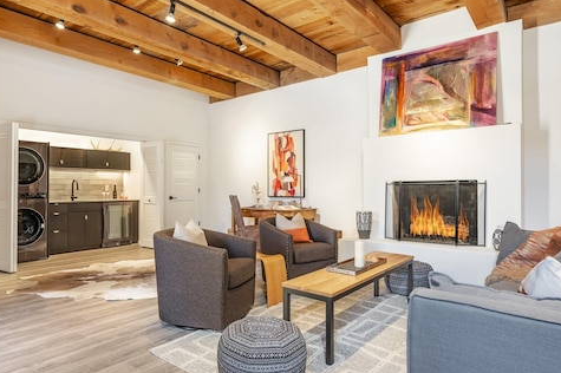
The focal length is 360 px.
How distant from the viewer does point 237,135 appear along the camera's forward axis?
711 centimetres

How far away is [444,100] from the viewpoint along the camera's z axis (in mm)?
4520

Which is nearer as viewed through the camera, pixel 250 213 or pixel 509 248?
pixel 509 248

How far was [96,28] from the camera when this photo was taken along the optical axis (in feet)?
13.4

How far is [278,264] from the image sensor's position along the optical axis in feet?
11.7

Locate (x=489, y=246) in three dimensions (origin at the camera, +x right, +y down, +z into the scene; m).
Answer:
(2.39, 0.69, 4.17)

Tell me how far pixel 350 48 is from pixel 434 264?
340 cm

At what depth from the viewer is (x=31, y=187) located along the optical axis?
5269 mm

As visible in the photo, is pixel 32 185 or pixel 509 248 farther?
pixel 32 185

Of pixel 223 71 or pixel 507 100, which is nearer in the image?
pixel 507 100

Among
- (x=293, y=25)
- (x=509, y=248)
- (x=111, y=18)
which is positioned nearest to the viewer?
(x=509, y=248)

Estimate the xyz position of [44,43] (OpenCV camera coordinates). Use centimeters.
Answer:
(-306, -186, 457)

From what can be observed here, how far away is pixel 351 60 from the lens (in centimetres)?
561

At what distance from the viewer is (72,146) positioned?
704cm

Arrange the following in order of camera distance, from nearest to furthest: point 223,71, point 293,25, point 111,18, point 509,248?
point 509,248
point 111,18
point 293,25
point 223,71

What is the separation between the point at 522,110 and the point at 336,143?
2462mm

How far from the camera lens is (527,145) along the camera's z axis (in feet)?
14.1

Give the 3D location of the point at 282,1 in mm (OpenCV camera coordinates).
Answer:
(23, -2099, 4105)

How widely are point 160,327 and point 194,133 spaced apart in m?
5.12

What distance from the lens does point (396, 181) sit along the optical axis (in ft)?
15.8

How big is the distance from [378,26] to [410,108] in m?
1.13

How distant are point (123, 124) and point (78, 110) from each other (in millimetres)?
758

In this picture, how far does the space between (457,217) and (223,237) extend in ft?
9.34
